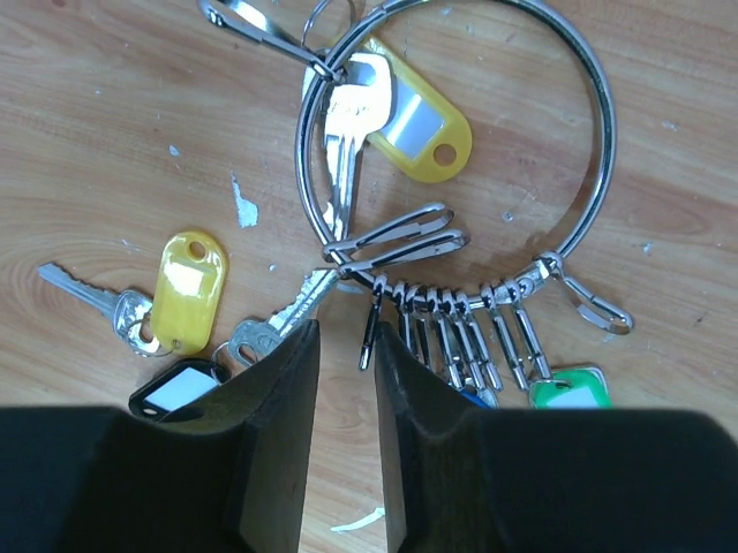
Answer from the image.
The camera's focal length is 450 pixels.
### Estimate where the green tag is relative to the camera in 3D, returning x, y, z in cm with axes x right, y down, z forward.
(6.7, 3.7, 14.3)

